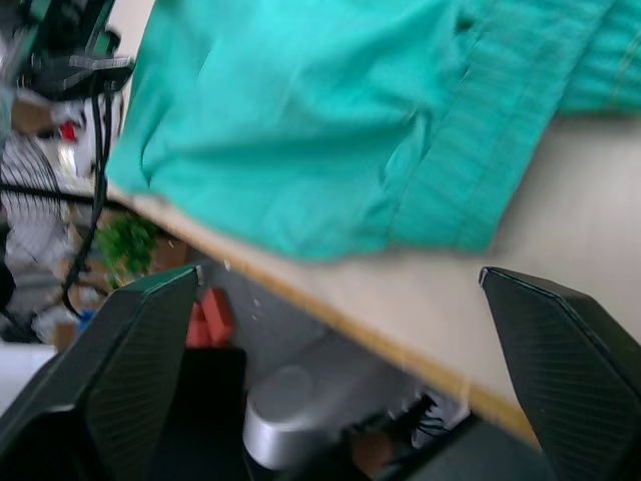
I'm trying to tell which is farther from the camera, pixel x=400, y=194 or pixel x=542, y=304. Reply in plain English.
Of the two, pixel x=400, y=194 and pixel x=542, y=304, the farther is pixel x=400, y=194.
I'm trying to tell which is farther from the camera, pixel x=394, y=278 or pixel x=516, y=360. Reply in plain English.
Of the two, pixel x=394, y=278 and pixel x=516, y=360, the farther is pixel x=394, y=278.
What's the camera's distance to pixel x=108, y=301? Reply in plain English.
Seen from the camera, pixel x=108, y=301 lies at a depth of 7.4 cm.
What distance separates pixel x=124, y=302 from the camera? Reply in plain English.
Relative to the camera, pixel x=124, y=302 sits at a depth of 7.1 cm.
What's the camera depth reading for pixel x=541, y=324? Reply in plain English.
Looking through the camera, pixel x=541, y=324 is about 7.5 cm away.
